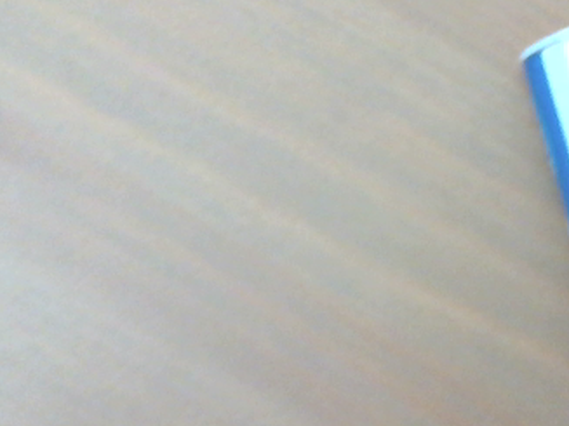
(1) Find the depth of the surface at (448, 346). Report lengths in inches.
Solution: 7.4
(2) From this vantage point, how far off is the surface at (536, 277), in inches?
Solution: 7.4
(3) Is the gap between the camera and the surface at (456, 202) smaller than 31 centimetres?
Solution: Yep.
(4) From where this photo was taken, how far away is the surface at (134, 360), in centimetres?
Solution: 18.8
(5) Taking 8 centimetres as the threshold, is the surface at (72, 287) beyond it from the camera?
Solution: Yep.
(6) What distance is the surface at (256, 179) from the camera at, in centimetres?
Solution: 19.1
